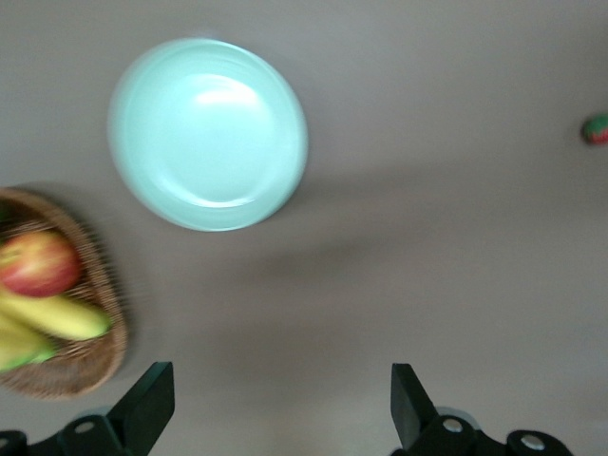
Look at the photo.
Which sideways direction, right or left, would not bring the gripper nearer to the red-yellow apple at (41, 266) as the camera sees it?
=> right
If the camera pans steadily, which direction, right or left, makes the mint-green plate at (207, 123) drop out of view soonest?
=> right
